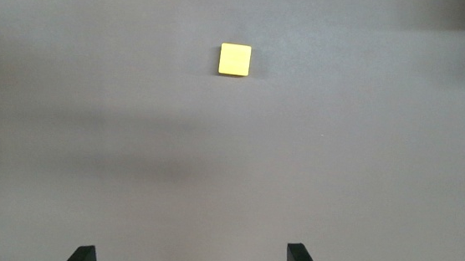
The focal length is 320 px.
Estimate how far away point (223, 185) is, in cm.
62.7
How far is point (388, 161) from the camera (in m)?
0.602
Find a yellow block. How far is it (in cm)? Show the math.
Pixel: (236, 59)
Opposite edges: (218, 58), (250, 62)
Apparent size = sqrt((250 - 218)^2 + (62 - 58)^2) = 32 px
True size: about 5.4 cm
Depth = focal length * true size / apparent size = 320 * 5.4 / 32 = 54.0 cm
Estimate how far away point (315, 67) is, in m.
0.580
